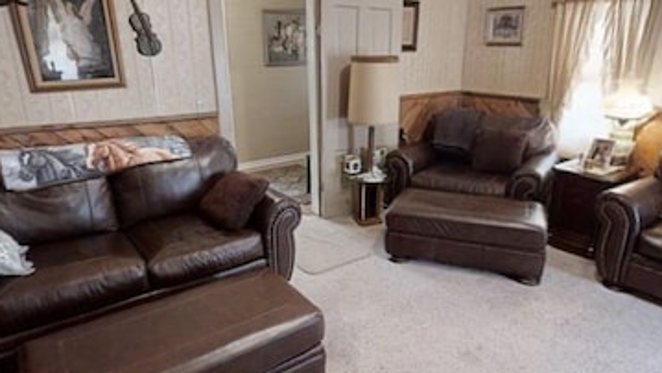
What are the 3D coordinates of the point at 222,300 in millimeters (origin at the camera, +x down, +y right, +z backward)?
(500, -476, -1956)

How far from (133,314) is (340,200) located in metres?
2.62

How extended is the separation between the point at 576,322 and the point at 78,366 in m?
2.53

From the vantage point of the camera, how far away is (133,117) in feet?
10.2

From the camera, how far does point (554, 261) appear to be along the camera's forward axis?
10.8ft

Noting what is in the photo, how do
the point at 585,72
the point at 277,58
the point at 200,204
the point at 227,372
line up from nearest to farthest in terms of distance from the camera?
the point at 227,372, the point at 200,204, the point at 585,72, the point at 277,58

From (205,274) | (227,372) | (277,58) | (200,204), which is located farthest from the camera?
(277,58)

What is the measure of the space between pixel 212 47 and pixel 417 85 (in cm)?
223

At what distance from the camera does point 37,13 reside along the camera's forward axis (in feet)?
8.74

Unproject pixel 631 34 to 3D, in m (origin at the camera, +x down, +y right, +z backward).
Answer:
(-1.21, 2.39, -3.39)

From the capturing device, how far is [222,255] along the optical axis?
2500 mm

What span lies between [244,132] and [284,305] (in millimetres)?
3916

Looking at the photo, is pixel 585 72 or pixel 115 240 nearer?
pixel 115 240

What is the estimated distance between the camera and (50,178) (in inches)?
103

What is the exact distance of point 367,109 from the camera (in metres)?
3.72

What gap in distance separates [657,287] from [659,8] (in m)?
2.11

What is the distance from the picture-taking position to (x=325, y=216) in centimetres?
425

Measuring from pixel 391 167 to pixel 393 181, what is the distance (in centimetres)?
14

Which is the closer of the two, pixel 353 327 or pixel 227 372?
pixel 227 372

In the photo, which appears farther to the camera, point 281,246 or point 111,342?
point 281,246

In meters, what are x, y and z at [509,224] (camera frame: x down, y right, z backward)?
(0.25, 1.20, -2.89)

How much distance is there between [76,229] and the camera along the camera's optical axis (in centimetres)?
263

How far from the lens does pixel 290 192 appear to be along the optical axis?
15.7 ft
